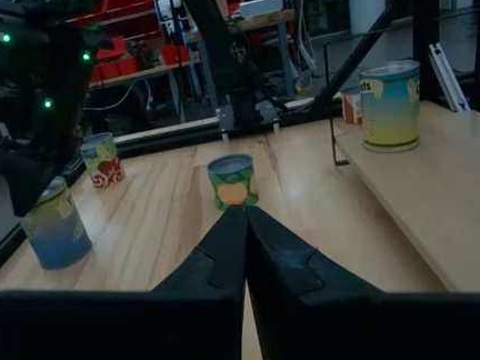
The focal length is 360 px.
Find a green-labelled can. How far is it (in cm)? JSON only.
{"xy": [232, 180], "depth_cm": 47.0}
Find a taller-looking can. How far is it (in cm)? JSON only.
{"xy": [389, 105], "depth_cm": 42.8}
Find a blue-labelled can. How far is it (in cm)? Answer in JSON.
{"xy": [57, 218], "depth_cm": 42.3}
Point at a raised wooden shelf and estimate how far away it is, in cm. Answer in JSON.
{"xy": [438, 200], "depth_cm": 33.9}
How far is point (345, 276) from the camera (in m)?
0.07
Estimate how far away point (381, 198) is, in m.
0.37
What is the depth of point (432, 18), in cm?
61.8
